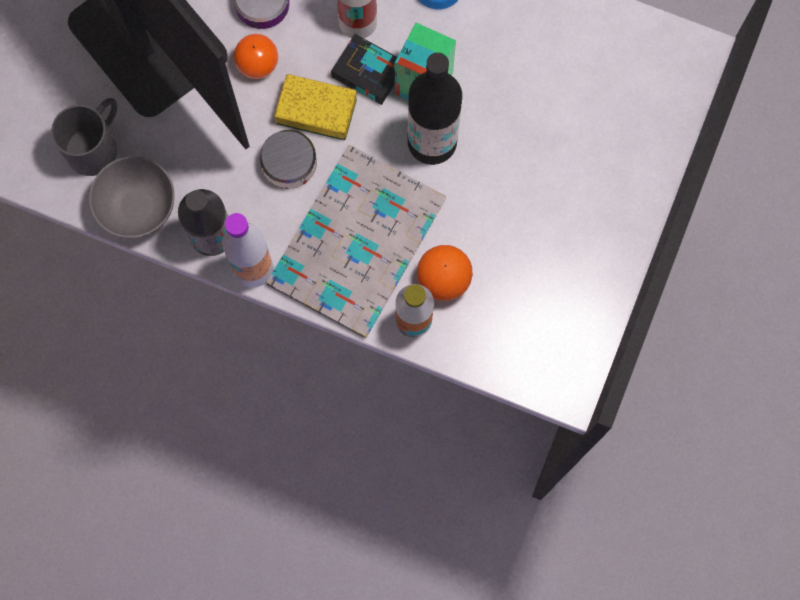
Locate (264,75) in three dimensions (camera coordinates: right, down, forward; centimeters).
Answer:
(-20.6, -34.2, 216.7)

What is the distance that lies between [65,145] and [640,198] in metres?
0.875

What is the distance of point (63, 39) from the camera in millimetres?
2214

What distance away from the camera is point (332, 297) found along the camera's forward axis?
2.102m

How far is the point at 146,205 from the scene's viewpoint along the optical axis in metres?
2.146

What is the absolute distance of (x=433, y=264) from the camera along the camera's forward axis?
2.053 meters

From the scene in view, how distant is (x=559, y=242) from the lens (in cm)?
213.7

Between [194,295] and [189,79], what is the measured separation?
93.8cm

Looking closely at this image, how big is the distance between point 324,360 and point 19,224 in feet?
2.328

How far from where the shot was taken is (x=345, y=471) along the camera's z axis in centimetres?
287.7

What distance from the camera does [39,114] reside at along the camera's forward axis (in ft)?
7.166

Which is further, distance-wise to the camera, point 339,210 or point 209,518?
point 209,518

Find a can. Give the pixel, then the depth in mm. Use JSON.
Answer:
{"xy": [288, 159], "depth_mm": 2131}

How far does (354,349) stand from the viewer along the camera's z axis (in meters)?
2.936

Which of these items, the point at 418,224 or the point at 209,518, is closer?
the point at 418,224

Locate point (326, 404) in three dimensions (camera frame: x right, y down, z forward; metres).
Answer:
(-0.150, 0.214, 2.909)

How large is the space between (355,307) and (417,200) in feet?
0.621
